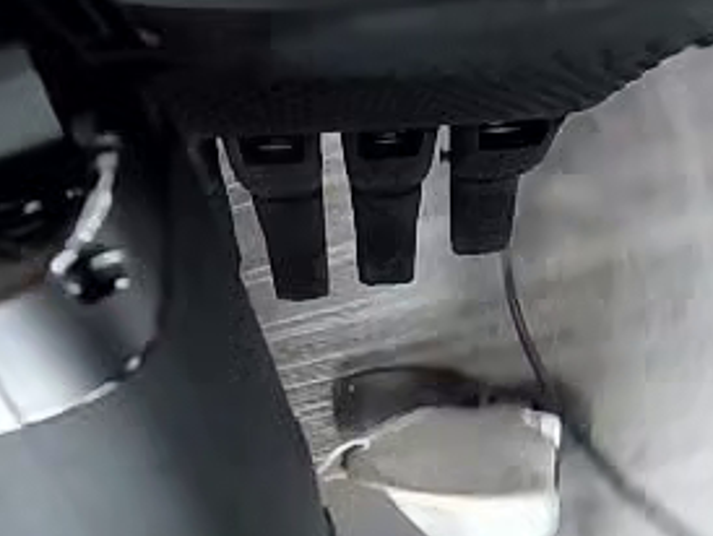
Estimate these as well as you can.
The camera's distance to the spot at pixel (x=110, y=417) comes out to 6.1 centimetres.
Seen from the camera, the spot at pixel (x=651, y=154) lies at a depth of 61.4 centimetres.
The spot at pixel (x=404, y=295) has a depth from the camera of 63.6 centimetres.
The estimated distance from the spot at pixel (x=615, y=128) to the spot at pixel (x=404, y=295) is 19.8 centimetres.
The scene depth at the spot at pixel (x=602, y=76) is 6.9 centimetres.
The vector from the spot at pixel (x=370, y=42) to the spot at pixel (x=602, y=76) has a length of 2.0 centimetres.
